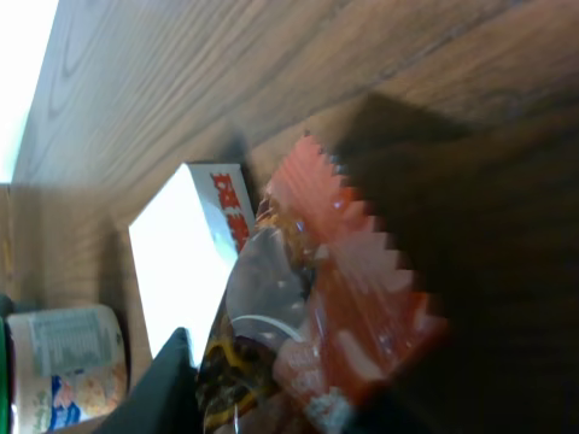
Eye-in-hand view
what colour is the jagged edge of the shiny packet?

red or reddish orange

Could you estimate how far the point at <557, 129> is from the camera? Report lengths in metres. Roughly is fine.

0.07 m

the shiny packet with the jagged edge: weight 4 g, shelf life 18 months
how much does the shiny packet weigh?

the shiny packet weighs 4 g.

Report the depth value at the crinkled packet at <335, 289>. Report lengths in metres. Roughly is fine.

0.07 m

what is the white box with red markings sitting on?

it's sitting on a brown surface with a wood grain.

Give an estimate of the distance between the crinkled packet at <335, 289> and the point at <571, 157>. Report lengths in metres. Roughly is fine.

0.04 m

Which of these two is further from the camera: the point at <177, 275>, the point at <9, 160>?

the point at <9, 160>

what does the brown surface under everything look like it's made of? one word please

wood

